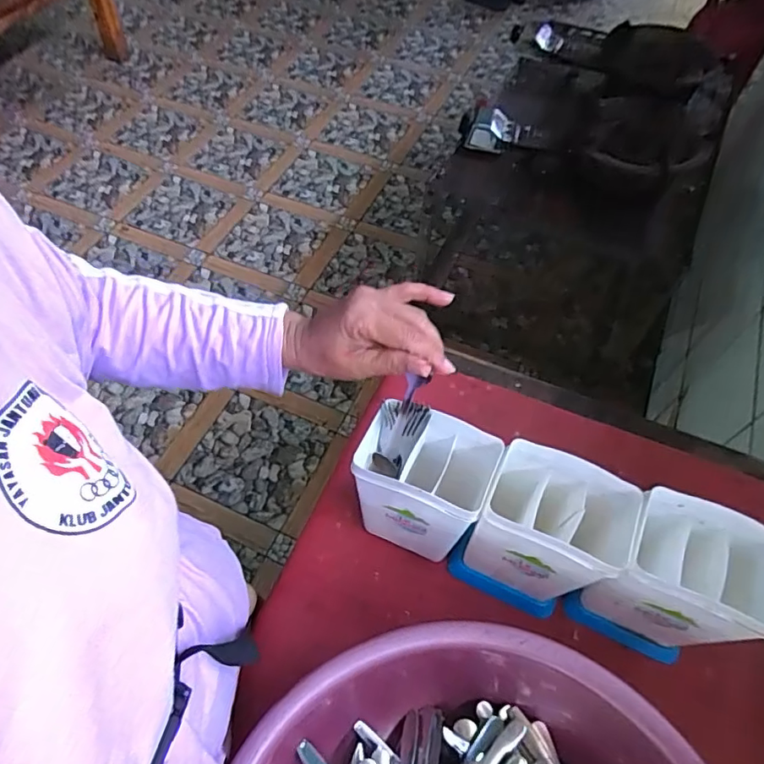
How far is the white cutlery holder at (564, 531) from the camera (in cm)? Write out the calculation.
Opposite edges: (486, 498), (630, 560)
Physical span ~ 15.7 cm
Span in pixels = sqrt((630 - 486)**2 + (560 - 498)**2) = 157 px
Focal length ~ 530 px
Depth = focal length * physical span / span in pixels = 530 * 15.7 / 157 = 53.0 cm
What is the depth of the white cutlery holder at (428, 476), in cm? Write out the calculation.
Opposite edges: (448, 414), (391, 543)
Physical span ~ 14.7 cm
Span in pixels = sqrt((448 - 391)**2 + (543 - 414)**2) = 141 px
Depth = focal length * physical span / span in pixels = 530 * 14.7 / 141 = 55.3 cm
